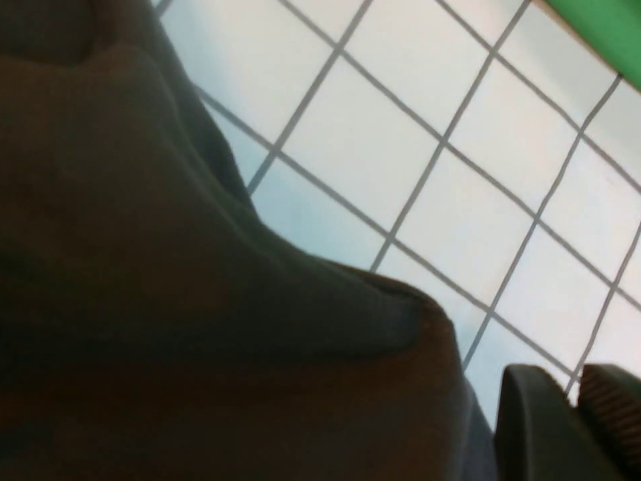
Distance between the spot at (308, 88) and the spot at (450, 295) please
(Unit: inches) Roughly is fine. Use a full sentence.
The spot at (308, 88) and the spot at (450, 295) sit about 3 inches from each other.
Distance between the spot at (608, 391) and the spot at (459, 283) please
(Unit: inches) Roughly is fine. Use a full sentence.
The spot at (608, 391) and the spot at (459, 283) sit about 4 inches from each other.
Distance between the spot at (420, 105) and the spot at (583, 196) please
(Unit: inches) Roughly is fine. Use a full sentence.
The spot at (420, 105) and the spot at (583, 196) sit about 3 inches from each other.
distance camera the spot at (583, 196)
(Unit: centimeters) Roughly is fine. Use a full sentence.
From the lens, the spot at (583, 196) is about 23 centimeters away.
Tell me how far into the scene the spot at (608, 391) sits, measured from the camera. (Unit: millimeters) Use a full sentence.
The depth of the spot at (608, 391) is 90 millimeters.
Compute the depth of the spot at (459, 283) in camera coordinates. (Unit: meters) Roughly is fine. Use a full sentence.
The camera sees the spot at (459, 283) at a depth of 0.20 meters.
